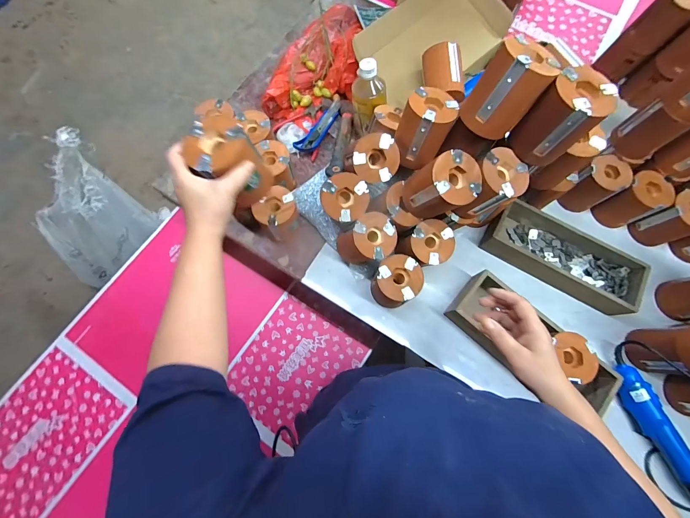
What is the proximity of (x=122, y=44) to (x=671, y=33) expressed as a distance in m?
2.20

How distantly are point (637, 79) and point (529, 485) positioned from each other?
3.101 feet

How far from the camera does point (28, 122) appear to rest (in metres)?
1.44

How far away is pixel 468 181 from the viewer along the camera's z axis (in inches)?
17.55

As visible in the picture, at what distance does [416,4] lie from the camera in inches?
27.55

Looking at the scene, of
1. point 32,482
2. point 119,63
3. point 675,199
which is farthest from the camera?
point 119,63

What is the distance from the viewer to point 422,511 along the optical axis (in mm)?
172

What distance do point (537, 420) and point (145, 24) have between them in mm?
2283

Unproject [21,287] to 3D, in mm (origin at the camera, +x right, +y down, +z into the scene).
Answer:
(-1360, 120, 1288)

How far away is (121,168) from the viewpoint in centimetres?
149.8

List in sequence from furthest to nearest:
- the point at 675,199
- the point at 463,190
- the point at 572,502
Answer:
the point at 675,199, the point at 463,190, the point at 572,502

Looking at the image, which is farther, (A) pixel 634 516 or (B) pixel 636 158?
(B) pixel 636 158

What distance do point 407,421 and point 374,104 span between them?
53.8 centimetres

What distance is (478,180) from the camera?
0.45 metres

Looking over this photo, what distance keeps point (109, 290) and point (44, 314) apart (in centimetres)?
78.0

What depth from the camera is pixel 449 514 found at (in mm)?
171

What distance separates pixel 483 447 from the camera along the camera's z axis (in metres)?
0.22

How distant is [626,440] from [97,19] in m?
2.74

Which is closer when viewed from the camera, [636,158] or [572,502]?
[572,502]

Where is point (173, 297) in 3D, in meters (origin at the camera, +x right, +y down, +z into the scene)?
(-0.182, 0.041, 0.326)

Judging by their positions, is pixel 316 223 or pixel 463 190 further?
pixel 316 223

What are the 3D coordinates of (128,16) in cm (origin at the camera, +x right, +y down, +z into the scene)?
(-115.3, -129.5, 163.7)

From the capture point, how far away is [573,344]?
492mm
